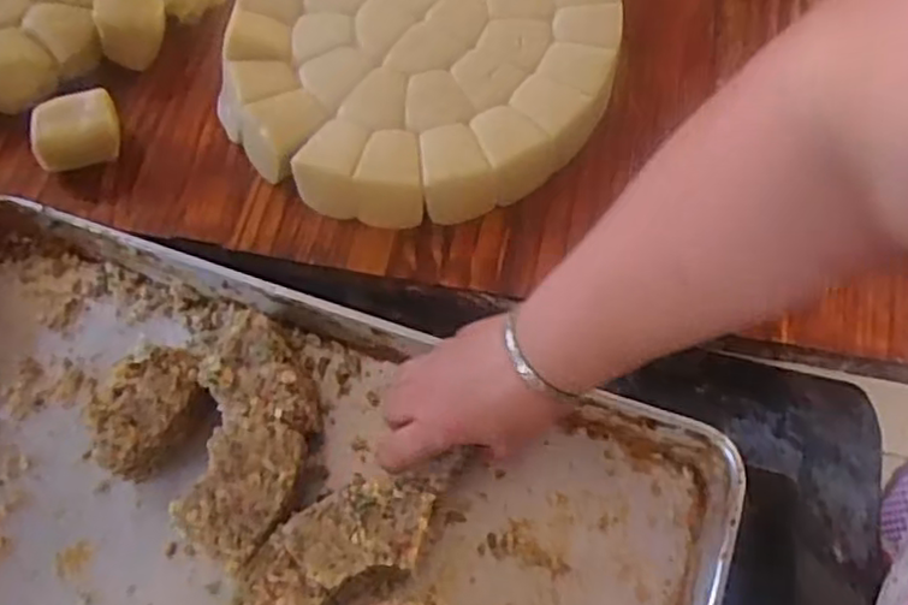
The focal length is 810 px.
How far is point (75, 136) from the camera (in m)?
0.602
